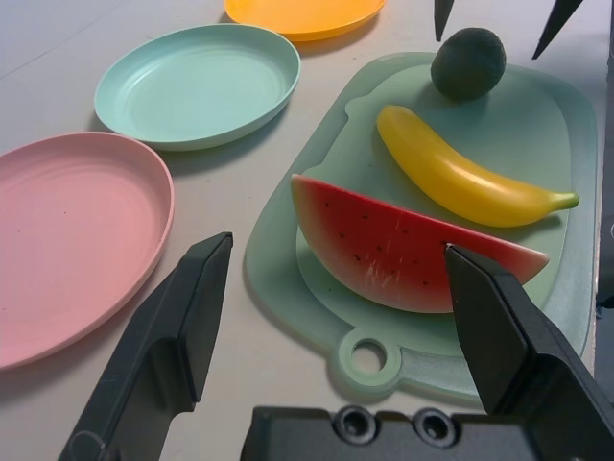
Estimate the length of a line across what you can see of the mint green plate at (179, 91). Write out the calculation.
Actual size ≈ 18.1 cm
Opposite edges: (95, 108), (299, 68)
Size in pixels = √((299 - 95)² + (108 - 68)²) = 208 px
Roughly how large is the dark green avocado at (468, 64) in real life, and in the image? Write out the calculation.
Actual size ≈ 5.4 cm
Opposite edges: (445, 41), (491, 87)
Size in pixels = √((491 - 445)² + (87 - 41)²) = 65 px
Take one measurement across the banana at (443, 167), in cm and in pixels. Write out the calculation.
Actual size ≈ 12.1 cm
Opposite edges: (380, 135), (542, 217)
Size in pixels = √((542 - 380)² + (217 - 135)²) = 182 px
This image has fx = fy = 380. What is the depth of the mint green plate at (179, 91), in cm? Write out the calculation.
Depth = focal length · actual size / size in pixels = 380 · 18.1 / 208 = 33.1 cm
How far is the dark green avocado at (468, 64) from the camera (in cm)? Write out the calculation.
Depth = focal length · actual size / size in pixels = 380 · 5.4 / 65 = 31.6 cm
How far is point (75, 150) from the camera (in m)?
0.297
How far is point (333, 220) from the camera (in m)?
0.191
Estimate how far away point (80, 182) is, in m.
0.290
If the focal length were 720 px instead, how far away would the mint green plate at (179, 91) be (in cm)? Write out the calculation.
Depth = focal length · actual size / size in pixels = 720 · 18.1 / 208 = 62.7 cm
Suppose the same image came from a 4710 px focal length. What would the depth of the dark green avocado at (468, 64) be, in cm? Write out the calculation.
Depth = focal length · actual size / size in pixels = 4710 · 5.4 / 65 = 391.3 cm
